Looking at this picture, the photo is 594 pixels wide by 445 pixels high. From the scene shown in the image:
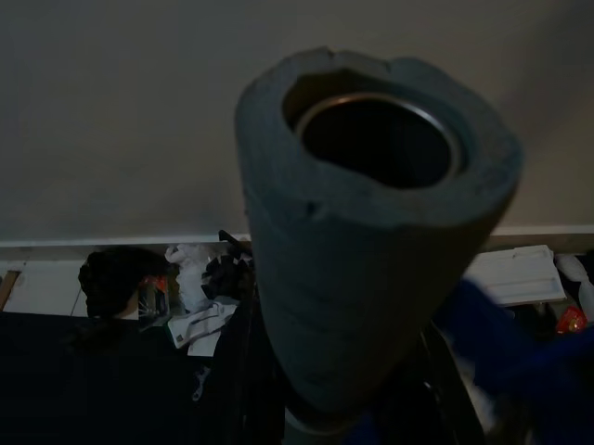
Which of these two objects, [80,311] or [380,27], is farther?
[80,311]

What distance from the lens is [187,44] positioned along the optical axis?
366 millimetres

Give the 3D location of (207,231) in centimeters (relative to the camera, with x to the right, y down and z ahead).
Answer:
(-17.5, 1.7, 72.2)

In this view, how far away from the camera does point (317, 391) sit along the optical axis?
64 mm

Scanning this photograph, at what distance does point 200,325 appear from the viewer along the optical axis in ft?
2.281

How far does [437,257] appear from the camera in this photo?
0.046 metres

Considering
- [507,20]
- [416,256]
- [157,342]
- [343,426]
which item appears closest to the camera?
[416,256]

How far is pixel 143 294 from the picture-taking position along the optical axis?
76.4 cm

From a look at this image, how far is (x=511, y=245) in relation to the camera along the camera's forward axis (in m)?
0.653

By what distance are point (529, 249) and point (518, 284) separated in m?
0.064

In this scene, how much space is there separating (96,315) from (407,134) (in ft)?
2.685

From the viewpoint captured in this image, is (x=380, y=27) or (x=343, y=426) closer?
(x=343, y=426)

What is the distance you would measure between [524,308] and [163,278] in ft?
2.184

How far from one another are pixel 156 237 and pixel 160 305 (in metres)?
0.136

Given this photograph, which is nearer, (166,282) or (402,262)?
(402,262)

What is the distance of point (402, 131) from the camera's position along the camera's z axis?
0.200 feet

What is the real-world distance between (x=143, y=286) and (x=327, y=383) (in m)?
0.784

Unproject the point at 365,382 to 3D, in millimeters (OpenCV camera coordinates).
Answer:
(11, 27, 63)

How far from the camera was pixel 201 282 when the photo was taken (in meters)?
0.719

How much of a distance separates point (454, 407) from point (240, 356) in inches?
1.46

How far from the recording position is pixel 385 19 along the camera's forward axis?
0.326 meters

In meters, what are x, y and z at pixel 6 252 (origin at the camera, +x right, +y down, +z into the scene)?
(-0.659, 0.068, 0.840)

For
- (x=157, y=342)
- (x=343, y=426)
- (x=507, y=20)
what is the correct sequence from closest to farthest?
(x=343, y=426), (x=507, y=20), (x=157, y=342)
